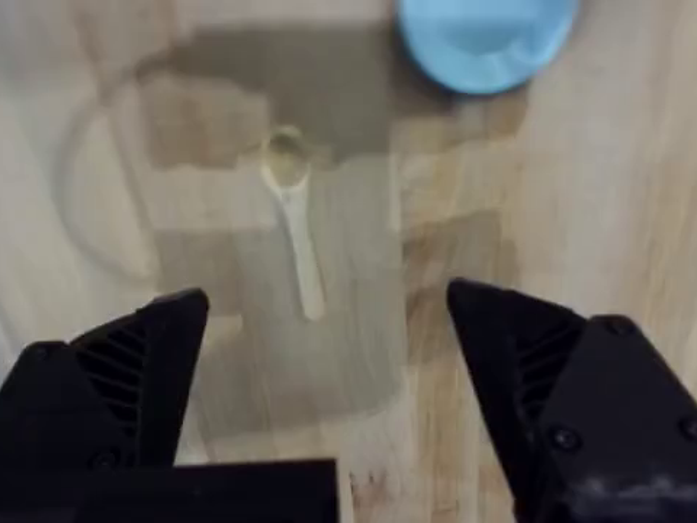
Estimate how far from the lens the point at (x=626, y=195) is. I need it in centimeters. Number only.
30.2
Between the point at (x=400, y=329) and the point at (x=626, y=195), what's the distance? I need it in centimeters. Number only.
14.7
Let me know whether the thin wooden spoon at (x=292, y=211) is farther from the camera than 38cm.
No.
Give me the depth of the point at (x=116, y=272). I need it in centimeters. Number only.
28.2
